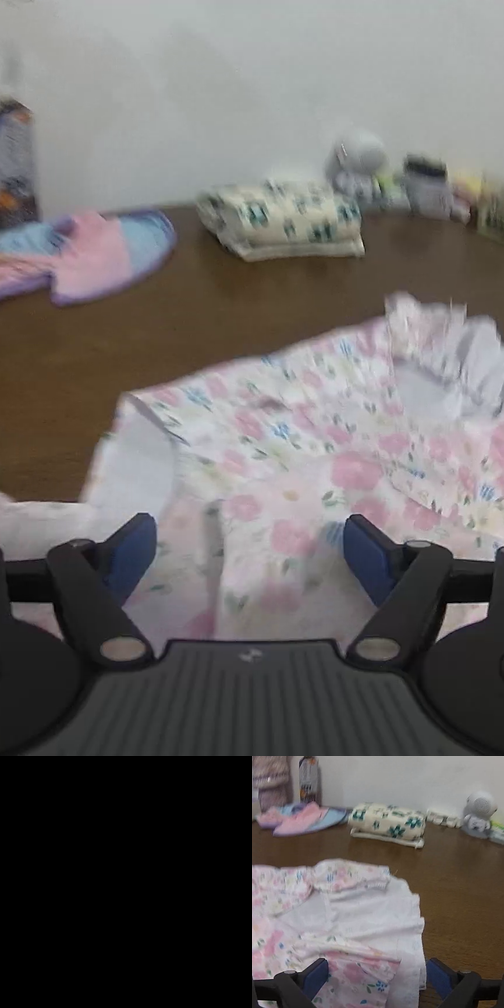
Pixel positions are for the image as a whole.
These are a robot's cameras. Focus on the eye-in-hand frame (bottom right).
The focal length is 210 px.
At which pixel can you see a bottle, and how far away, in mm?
(308, 778), 580 mm

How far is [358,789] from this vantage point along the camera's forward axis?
635mm

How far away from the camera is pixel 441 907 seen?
265mm

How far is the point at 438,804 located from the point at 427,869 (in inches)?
13.54

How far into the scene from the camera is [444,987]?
0.096 meters

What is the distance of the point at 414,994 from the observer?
149 mm

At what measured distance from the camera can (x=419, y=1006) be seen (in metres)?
0.141

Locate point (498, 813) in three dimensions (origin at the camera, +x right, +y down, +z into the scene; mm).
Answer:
(366, -223, 544)

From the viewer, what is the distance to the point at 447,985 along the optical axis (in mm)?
93

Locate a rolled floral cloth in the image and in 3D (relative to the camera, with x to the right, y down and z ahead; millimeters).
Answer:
(387, 822), at (19, -120, 412)

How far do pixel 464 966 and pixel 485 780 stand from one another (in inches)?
21.70

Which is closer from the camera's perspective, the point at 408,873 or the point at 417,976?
the point at 417,976

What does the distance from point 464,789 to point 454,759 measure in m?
0.097

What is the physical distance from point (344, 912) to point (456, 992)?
183 millimetres

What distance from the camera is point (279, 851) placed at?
378 millimetres

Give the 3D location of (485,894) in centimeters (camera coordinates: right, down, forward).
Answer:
(16.9, 1.6, 30.0)

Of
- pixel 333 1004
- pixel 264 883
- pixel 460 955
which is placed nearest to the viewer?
pixel 333 1004

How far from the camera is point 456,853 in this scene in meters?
0.414

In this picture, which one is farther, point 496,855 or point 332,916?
point 496,855
